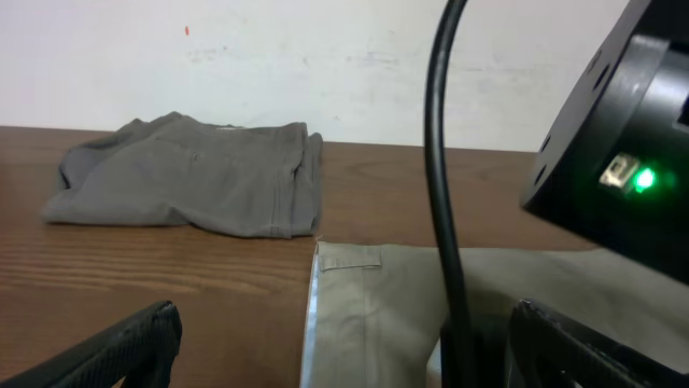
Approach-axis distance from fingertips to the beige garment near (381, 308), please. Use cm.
Roughly 16.1 cm
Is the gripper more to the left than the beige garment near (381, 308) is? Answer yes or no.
Yes
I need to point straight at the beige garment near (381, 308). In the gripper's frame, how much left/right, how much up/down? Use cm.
Right: 3.1 cm; down: 15.3 cm
